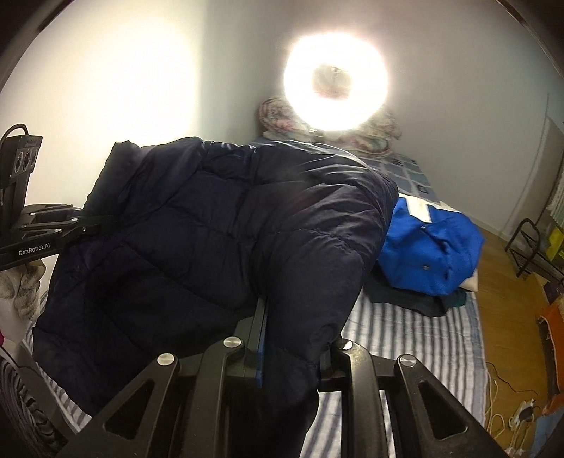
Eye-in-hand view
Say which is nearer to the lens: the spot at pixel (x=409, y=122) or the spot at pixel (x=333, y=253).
the spot at pixel (x=333, y=253)
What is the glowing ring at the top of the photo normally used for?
Lighting up a scene
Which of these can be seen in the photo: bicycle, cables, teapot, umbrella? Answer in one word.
Cables
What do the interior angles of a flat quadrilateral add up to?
The interior angles of a flat quadrilateral add up to 360 degrees.
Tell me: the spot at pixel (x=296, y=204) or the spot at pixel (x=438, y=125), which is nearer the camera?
the spot at pixel (x=296, y=204)
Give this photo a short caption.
Grippers holding up a dark puffy item
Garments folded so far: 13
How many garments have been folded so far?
So far, 13 garments have been folded.
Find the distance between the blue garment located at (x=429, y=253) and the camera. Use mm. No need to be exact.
about 307 mm
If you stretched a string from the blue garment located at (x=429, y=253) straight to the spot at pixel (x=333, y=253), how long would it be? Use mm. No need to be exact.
about 309 mm
